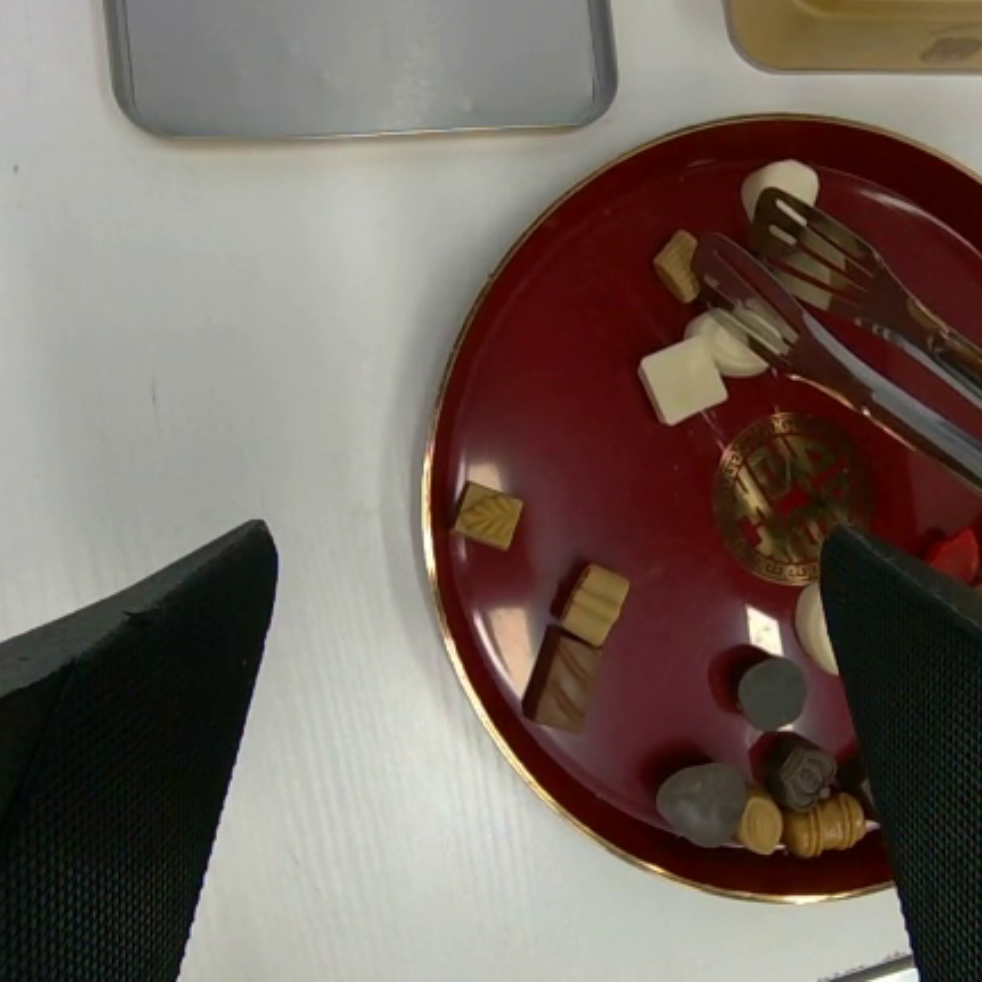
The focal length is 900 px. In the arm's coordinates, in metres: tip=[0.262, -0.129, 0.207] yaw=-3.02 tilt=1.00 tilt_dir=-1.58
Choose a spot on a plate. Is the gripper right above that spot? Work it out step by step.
Plate: pixel (543, 418)
Going straight down, the gripper lands at: (453, 541)
Gap right in the image ≈ 0.034 m
Gap up in the image ≈ 0.047 m
Image right, in the arm's axes = (cos(yaw), sin(yaw)) = (cos(-3.02), sin(-3.02)) = (-0.993, -0.121)
Image up, in the arm's axes = (-sin(yaw), cos(yaw)) = (0.121, -0.993)
Move = gap right × image right + gap up × image up = 0.034 × (-0.993, -0.121) + 0.047 × (0.121, -0.993) = (-0.028, -0.051) m
Goal = tip + move = (0.262, -0.129) + (-0.028, -0.051) = (0.234, -0.180) m
Length of the move = √((-0.028)² + (-0.051)²) = 0.058 m
Lined up (within 0.02 m)? 0.058 ≥ 0.02, so no
